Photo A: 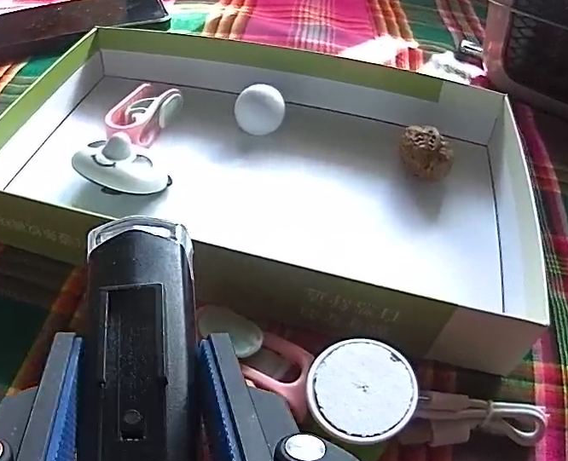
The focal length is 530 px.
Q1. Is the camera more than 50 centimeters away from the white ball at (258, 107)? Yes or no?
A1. No

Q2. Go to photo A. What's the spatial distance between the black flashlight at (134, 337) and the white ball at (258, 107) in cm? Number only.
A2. 17.4

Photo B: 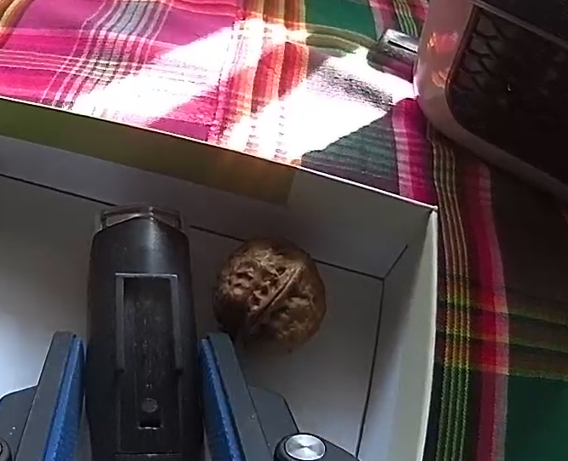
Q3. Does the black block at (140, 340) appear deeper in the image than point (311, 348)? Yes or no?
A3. No

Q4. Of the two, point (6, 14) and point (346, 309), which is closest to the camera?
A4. point (346, 309)

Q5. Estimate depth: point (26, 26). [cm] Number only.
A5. 19.9

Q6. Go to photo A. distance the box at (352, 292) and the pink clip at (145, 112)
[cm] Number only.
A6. 14.4

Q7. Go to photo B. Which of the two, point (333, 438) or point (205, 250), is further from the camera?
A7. point (205, 250)

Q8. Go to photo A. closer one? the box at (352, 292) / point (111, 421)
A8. point (111, 421)

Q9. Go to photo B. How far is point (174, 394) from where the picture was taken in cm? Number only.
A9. 10.4

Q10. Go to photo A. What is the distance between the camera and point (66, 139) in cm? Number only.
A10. 25.7

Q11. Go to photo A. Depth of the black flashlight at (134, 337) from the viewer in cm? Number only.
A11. 10.7

